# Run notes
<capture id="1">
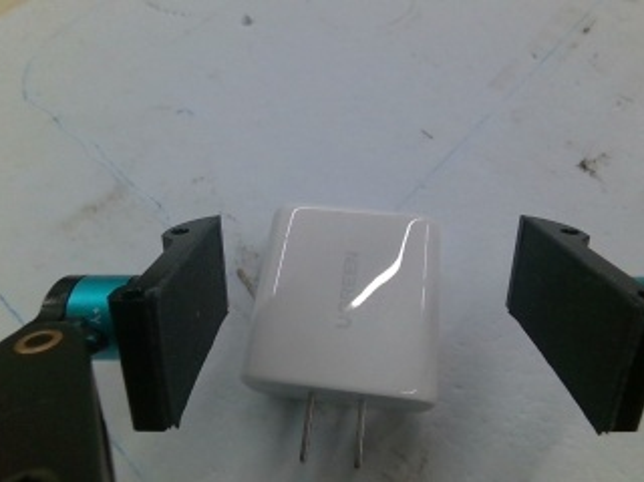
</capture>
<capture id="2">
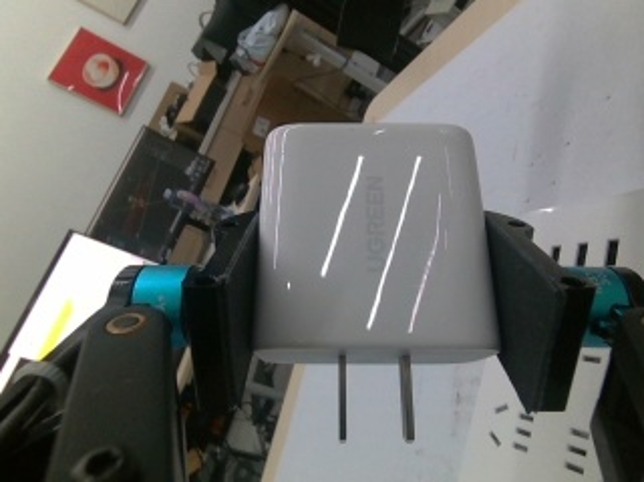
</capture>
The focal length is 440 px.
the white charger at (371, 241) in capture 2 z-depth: 7.9 centimeters
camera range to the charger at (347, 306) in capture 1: 10.7 centimeters
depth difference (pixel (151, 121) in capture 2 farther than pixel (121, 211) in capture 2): 147.3 centimeters
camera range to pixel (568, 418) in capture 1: 11.9 centimeters
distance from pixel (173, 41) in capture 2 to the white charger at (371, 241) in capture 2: 382.5 centimeters
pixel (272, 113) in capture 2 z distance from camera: 257.5 centimeters
